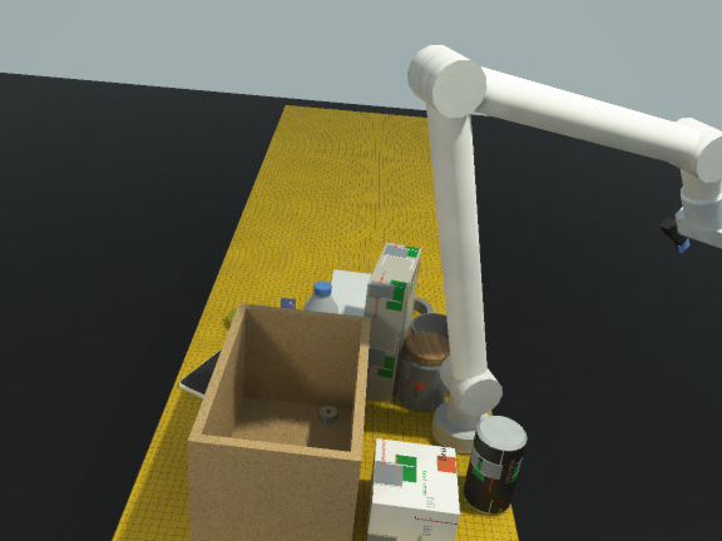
Question: Along the optical axis, what's the offset from the can at pixel (494, 463) to the jar at pixel (423, 371)?
Answer: 17.2 centimeters.

Question: How far off is pixel (429, 367) from whoever took this picture?
Answer: 113.7 centimeters.

Question: Going by depth from the camera, is the box at pixel (413, 499) the nearer one relative to pixel (667, 224)? (Y/N)
Answer: Y.

Question: Pixel (397, 408) is how far from the camera?
Answer: 118.5 centimeters.

Question: I'd like the distance from the camera to pixel (118, 313).
Answer: 268.8 centimeters.

Question: am i right that pixel (395, 490) is further from camera than pixel (567, 494)
(Y/N)
Answer: N.

Question: Pixel (115, 433) — depth?
Answer: 214.9 centimeters.

